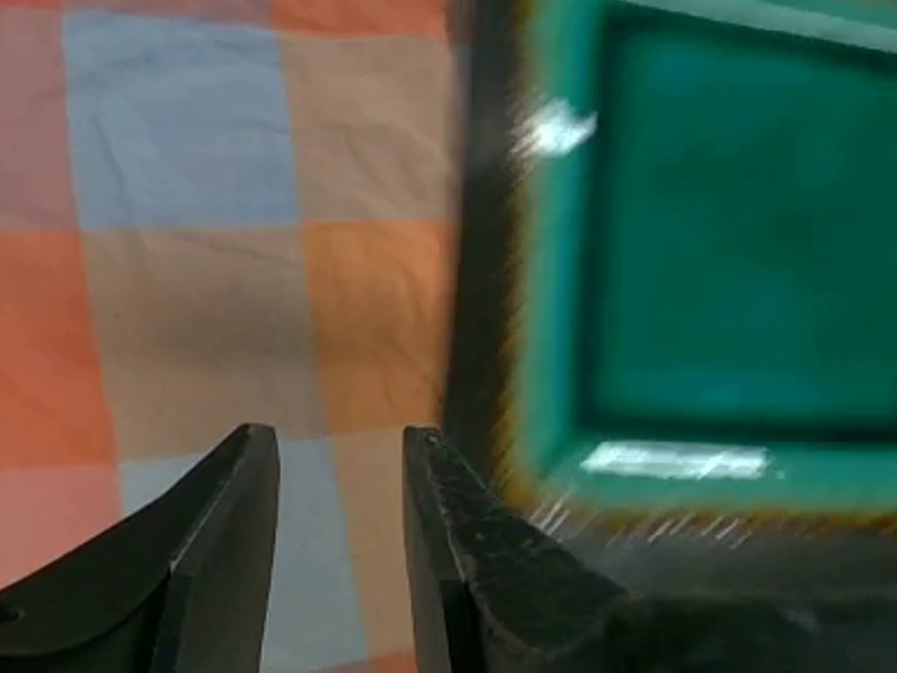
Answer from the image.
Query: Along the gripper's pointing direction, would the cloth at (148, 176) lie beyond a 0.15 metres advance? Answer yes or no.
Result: yes
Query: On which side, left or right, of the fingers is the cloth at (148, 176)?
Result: Relative to my fingers, the cloth at (148, 176) is on my left.
